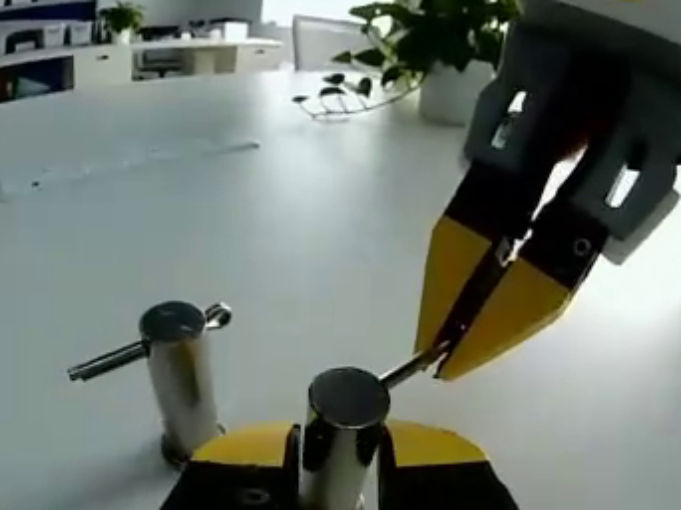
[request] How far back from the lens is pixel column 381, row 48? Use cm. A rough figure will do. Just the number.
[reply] 65
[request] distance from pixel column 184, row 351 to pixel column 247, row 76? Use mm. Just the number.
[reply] 1068
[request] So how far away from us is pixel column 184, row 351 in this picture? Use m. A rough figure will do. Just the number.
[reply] 0.11
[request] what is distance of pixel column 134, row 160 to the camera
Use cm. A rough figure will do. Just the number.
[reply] 40
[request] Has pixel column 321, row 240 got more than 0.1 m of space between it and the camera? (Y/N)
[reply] Y
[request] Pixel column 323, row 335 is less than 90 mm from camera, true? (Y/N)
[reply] N
